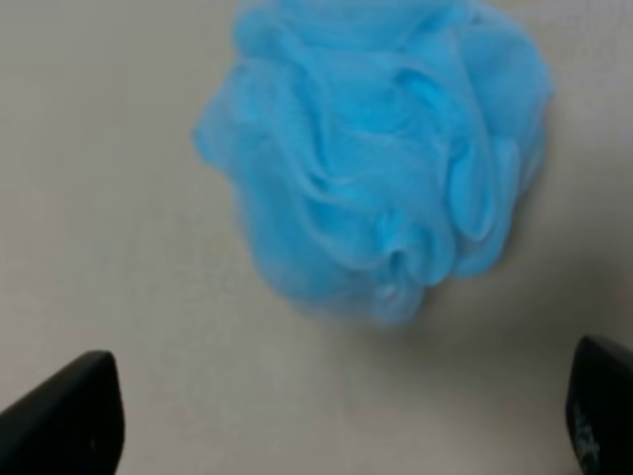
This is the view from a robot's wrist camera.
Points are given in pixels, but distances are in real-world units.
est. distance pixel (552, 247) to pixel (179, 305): 21.6 cm
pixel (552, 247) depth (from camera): 35.1 cm
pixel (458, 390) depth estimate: 34.4 cm
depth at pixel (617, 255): 35.3 cm
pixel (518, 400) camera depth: 34.7 cm
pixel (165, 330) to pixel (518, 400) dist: 20.4 cm
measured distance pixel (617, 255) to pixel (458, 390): 12.2 cm
